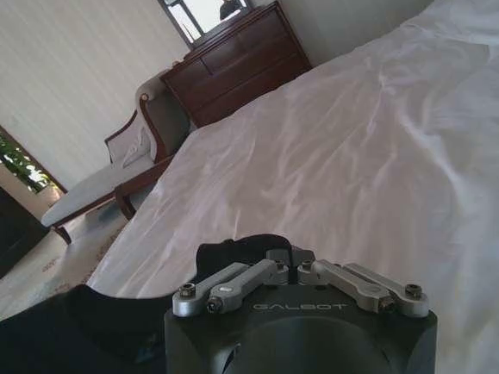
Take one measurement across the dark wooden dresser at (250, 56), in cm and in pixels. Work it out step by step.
Real size ≈ 108.1 cm
Endpoints: (177, 98), (293, 33)
Size in pixels = sqrt((293 - 177)^2 + (98 - 33)^2) = 133 px
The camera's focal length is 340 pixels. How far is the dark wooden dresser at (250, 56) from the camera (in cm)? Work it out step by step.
Distance = focal length * real size / size in pixels = 340 * 108.1 / 133 = 276.3 cm
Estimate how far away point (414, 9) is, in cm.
276.6
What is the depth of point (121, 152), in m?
3.406
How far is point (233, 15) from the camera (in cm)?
287.0
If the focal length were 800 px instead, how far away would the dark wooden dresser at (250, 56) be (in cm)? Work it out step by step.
Distance = focal length * real size / size in pixels = 800 * 108.1 / 133 = 650.2 cm
